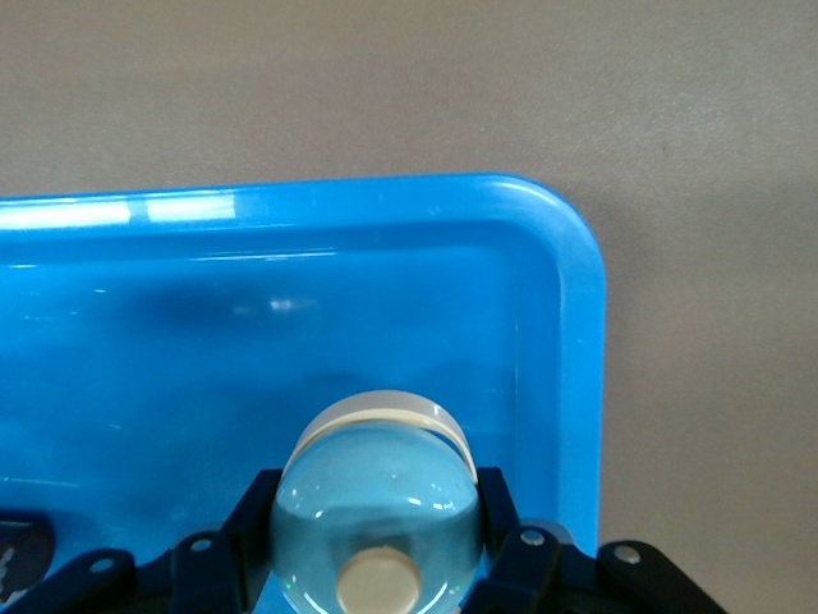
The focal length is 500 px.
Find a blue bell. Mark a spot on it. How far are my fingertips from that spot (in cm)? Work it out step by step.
Where the fingertips would meet: pixel (379, 489), depth ≈ 16.4 cm
Blue bell: pixel (377, 513), depth ≈ 11.5 cm
Forward = object depth - fingertip depth = 11.5 - 16.4 = -4.9 cm
Right of the fingertips ≈ 0.3 cm
Down from the fingertips ≈ -1.2 cm
Total distance = √(forward² + right² + down²) = √((-4.9)² + 0.3² + (-1.2)²) = 5.1 cm
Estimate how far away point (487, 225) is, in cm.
15.7
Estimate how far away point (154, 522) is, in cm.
21.3
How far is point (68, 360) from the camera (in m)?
0.200
